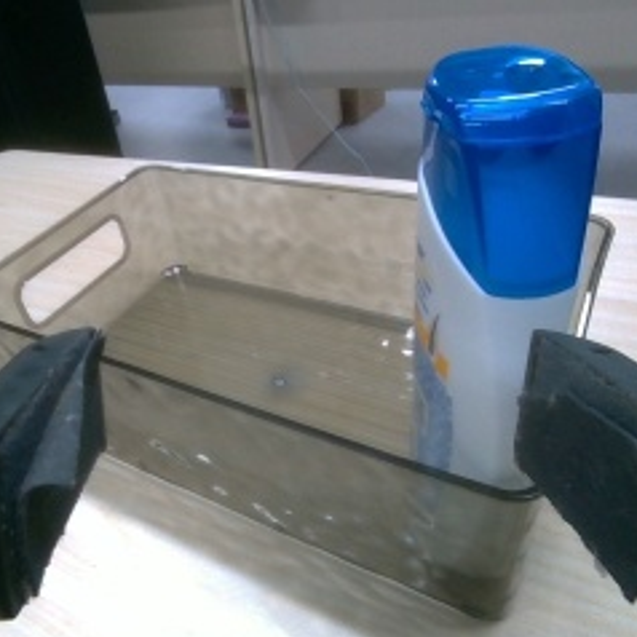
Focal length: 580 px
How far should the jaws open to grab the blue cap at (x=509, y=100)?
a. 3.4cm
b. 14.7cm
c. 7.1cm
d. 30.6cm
a.
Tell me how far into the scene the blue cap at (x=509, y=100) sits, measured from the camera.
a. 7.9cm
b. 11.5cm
b.
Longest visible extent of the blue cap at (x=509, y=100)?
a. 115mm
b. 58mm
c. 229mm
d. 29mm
b.
